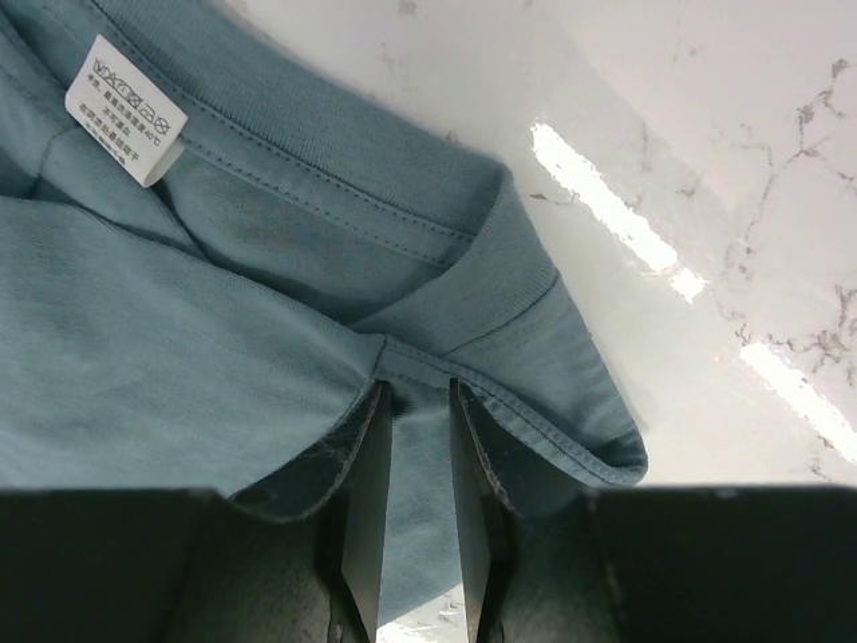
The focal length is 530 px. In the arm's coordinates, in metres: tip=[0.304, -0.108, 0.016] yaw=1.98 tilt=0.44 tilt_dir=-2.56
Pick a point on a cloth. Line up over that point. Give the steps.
Cloth: at (197, 322)
Spot straight below the gripper: (419, 395)
Gap right in the image ≈ -0.059 m
Gap up in the image ≈ 0.022 m
Image right, in the arm's axes = (cos(yaw), sin(yaw)) = (cos(1.98), sin(1.98)) = (-0.398, 0.917)
Image up, in the arm's axes = (-sin(yaw), cos(yaw)) = (-0.917, -0.398)
Move = gap right · image right + gap up · image up = -0.059 · (-0.398, 0.917) + 0.022 · (-0.917, -0.398) = (0.003, -0.063) m
New position = tip + move = (0.304, -0.108) + (0.003, -0.063) = (0.307, -0.171) m
Length of the move = √(0.003² + (-0.063)²) = 0.063 m
Lined up before the move (within 0.02 m)? 0.063 ≥ 0.02, so no
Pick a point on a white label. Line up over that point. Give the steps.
White label: at (111, 99)
Spot straight below the gripper: (419, 395)
Gap right in the image ≈ -0.066 m
Gap up in the image ≈ 0.078 m
Image right, in the arm's axes = (cos(yaw), sin(yaw)) = (cos(1.98), sin(1.98)) = (-0.398, 0.917)
Image up, in the arm's axes = (-sin(yaw), cos(yaw)) = (-0.917, -0.398)
Move = gap right · image right + gap up · image up = -0.066 · (-0.398, 0.917) + 0.078 · (-0.917, -0.398) = (-0.045, -0.092) m
New position = tip + move = (0.304, -0.108) + (-0.045, -0.092) = (0.259, -0.200) m
Length of the move = √((-0.045)² + (-0.092)²) = 0.102 m
Lined up before the move (within 0.02 m)? 0.102 ≥ 0.02, so no
